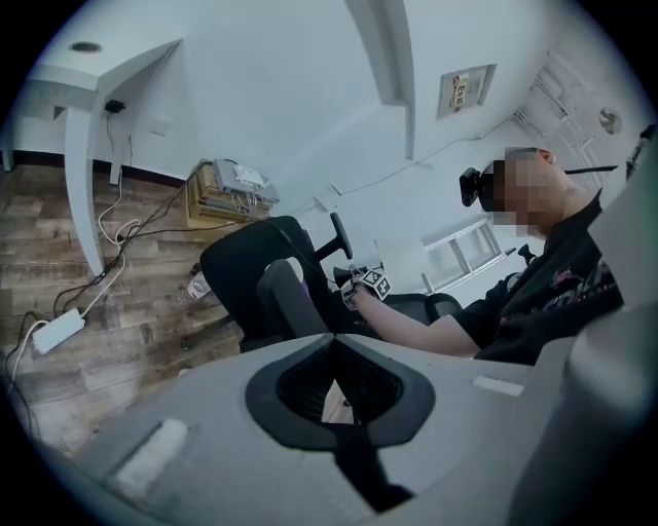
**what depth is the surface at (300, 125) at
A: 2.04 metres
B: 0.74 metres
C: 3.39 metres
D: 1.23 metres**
B: 0.74 metres

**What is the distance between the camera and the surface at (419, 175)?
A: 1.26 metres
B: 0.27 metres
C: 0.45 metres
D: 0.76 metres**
A: 1.26 metres

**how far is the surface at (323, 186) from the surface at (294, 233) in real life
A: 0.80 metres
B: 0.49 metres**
A: 0.80 metres

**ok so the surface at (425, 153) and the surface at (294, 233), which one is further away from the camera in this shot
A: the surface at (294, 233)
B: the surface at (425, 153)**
B: the surface at (425, 153)

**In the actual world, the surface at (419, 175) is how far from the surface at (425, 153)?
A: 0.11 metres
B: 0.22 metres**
B: 0.22 metres

